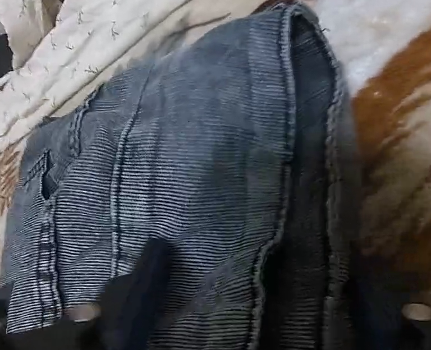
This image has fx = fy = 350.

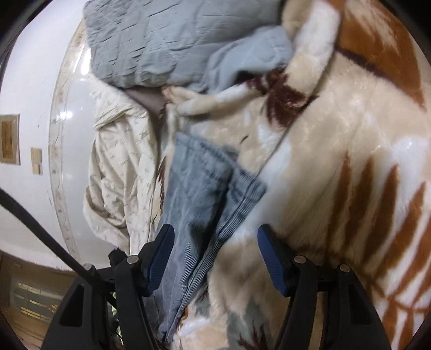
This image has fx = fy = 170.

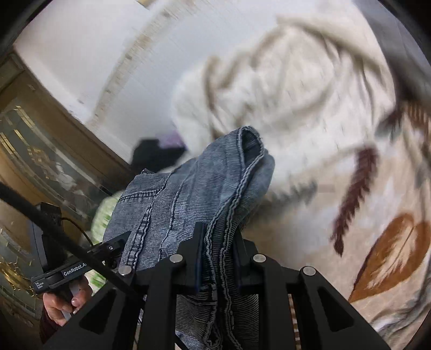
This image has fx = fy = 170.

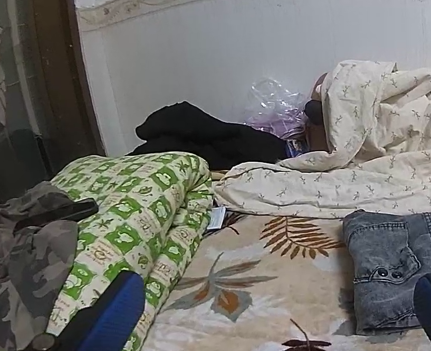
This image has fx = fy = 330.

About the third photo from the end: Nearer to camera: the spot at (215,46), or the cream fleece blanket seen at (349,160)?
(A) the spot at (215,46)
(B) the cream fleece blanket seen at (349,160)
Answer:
(B)
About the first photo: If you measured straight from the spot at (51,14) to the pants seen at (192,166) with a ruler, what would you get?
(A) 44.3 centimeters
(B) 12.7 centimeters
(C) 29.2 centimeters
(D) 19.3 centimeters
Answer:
(A)
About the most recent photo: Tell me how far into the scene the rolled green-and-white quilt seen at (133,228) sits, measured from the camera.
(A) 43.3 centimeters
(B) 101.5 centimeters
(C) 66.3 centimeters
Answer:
(A)
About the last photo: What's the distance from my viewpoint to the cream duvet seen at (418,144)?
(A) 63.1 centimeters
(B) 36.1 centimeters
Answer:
(A)
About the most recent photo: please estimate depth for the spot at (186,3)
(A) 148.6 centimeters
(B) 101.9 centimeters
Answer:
(B)
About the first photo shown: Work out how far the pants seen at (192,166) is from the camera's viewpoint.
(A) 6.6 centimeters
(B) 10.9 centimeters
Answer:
(B)
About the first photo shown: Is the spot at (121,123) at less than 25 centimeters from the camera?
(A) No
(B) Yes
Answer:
(B)
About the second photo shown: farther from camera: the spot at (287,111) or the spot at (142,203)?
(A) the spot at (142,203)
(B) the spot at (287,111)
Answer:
(A)
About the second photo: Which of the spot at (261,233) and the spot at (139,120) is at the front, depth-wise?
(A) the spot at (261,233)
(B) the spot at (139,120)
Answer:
(A)
